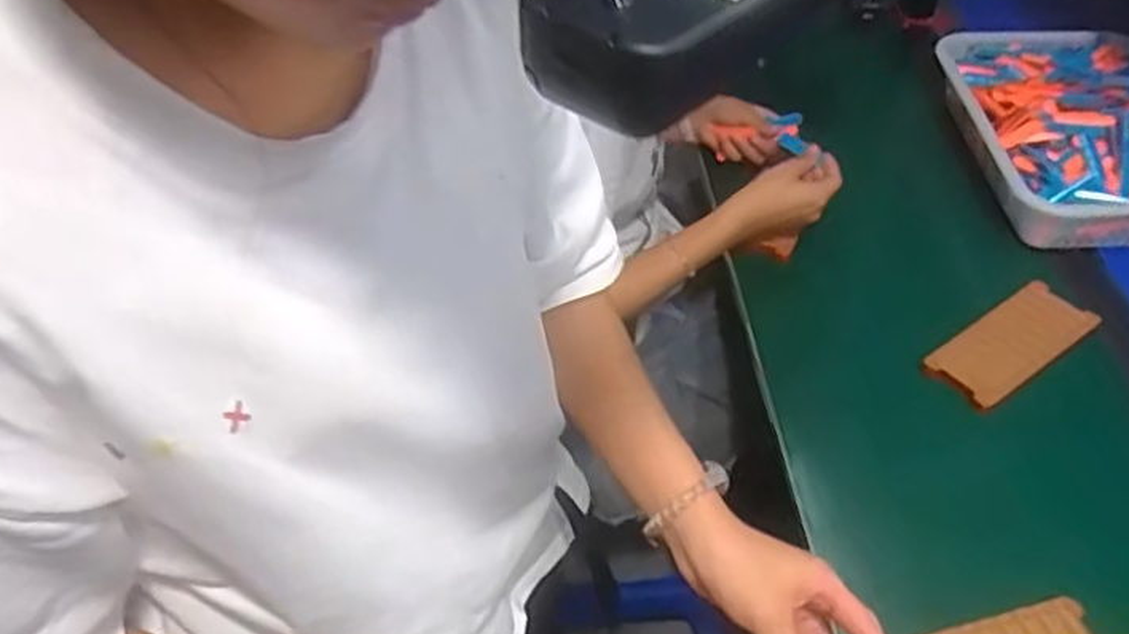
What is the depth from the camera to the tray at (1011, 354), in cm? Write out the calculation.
Edge pixels: (922, 367), (1099, 316)
True size across the line of sight: about 18.2 cm
Size in the image = sqrt((1099 - 922)^2 + (367 - 316)^2) = 184 px
Focal length: about 930 px
Depth = focal length * true size / size in the image = 930 * 18.2 / 184 = 92.0 cm
